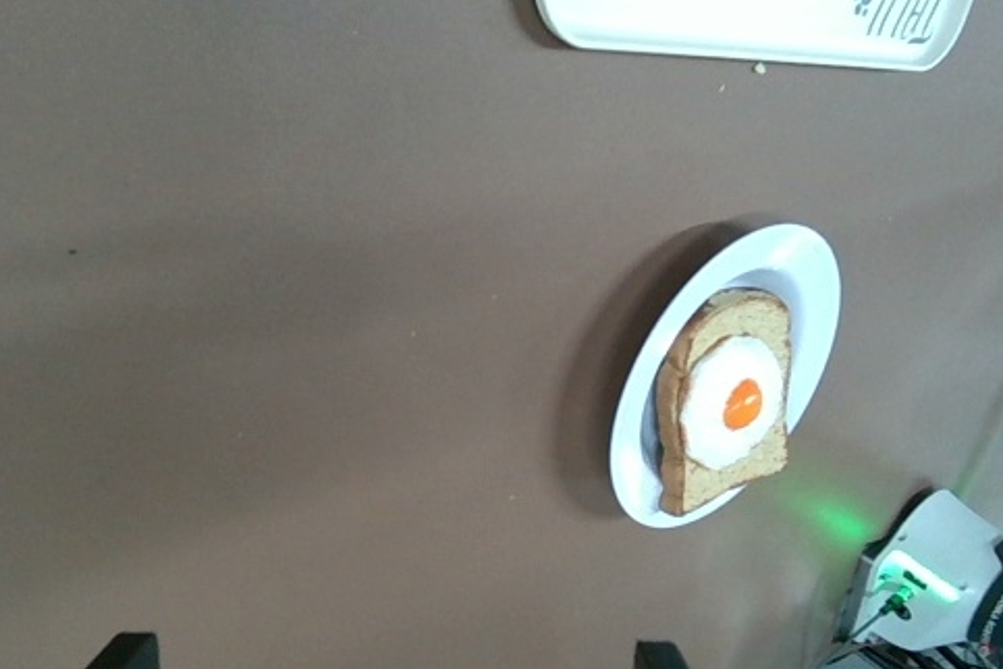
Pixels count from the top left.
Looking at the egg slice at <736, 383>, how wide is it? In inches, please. Around 3.5 in
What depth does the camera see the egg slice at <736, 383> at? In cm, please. Around 51.9 cm
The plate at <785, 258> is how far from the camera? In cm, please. Around 51.7 cm
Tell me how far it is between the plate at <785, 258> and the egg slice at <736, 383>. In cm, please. Around 8.6 cm
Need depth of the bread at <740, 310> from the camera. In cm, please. Around 51.6 cm
